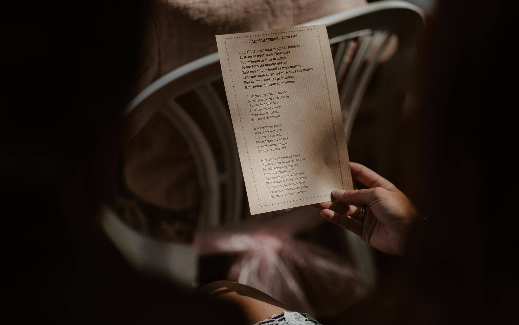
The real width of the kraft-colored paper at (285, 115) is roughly 0.126 m.
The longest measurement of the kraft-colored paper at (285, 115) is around 0.205 m.
